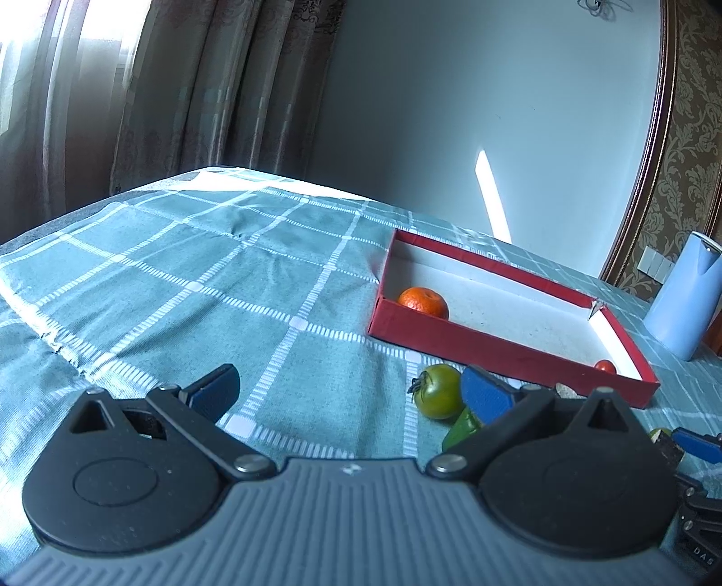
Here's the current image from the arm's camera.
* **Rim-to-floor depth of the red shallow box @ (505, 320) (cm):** 3
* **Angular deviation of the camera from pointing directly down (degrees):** 62
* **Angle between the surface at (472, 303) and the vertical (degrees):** 89
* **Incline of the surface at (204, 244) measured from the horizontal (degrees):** 0
